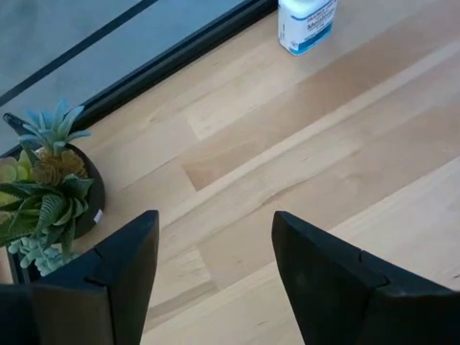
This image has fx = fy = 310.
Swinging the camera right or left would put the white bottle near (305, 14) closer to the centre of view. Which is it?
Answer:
right
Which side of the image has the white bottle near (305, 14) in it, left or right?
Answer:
right
